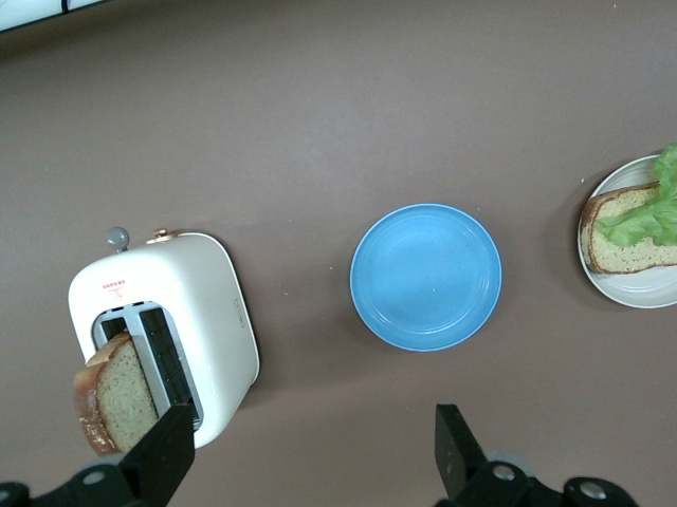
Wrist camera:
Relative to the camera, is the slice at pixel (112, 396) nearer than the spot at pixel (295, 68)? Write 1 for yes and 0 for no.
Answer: 1
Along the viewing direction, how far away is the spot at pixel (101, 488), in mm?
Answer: 99 mm
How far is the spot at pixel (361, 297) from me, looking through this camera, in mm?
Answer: 554 mm
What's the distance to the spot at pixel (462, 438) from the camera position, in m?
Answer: 0.122 m
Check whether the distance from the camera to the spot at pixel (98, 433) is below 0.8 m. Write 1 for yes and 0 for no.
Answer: 1
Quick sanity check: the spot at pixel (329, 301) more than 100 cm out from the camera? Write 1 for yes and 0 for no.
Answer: 0
